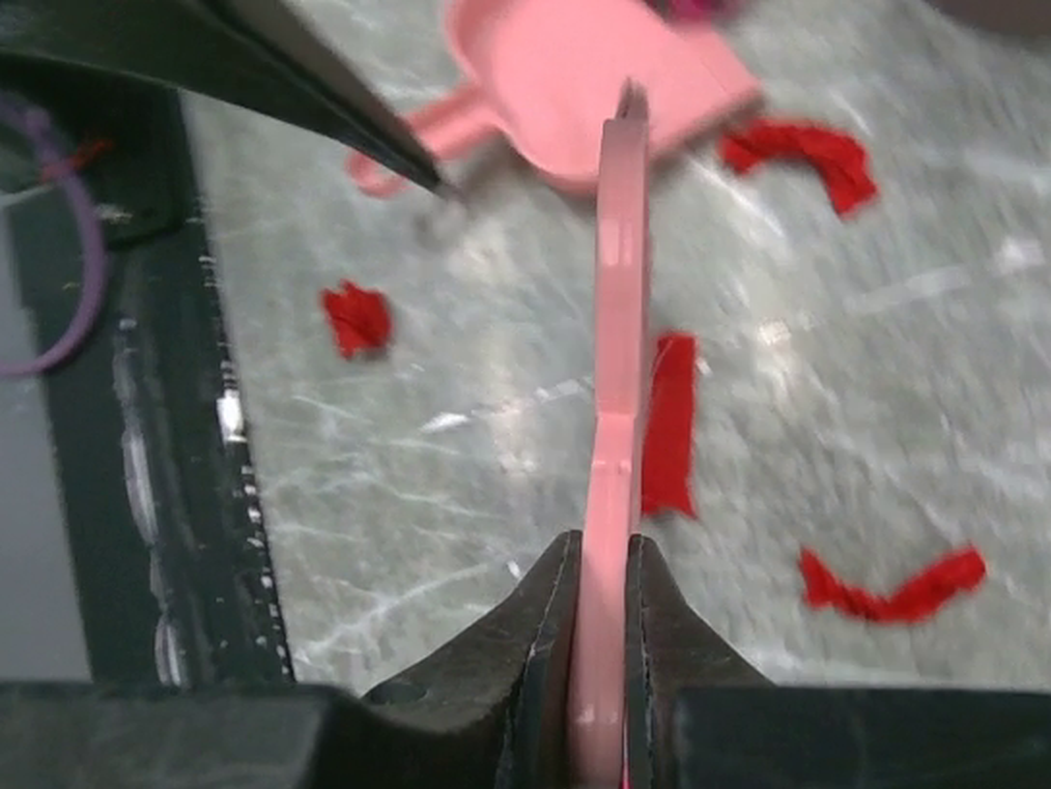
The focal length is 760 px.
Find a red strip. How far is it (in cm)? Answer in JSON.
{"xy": [671, 405], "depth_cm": 38.6}
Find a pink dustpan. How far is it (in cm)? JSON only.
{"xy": [547, 66], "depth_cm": 41.5}
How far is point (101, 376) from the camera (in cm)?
43.8
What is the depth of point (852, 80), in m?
0.389
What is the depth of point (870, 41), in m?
0.389
